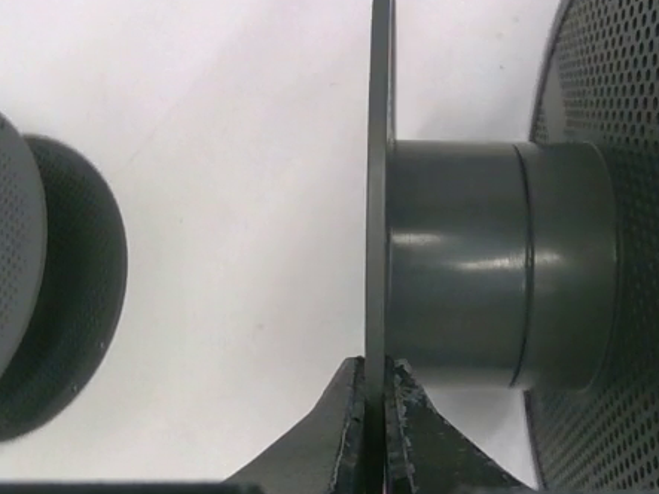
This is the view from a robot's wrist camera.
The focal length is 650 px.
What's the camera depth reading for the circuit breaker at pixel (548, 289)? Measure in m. not visible
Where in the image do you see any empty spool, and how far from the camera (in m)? (496, 278), 0.171 meters
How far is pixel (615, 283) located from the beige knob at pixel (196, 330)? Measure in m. can't see any beige knob
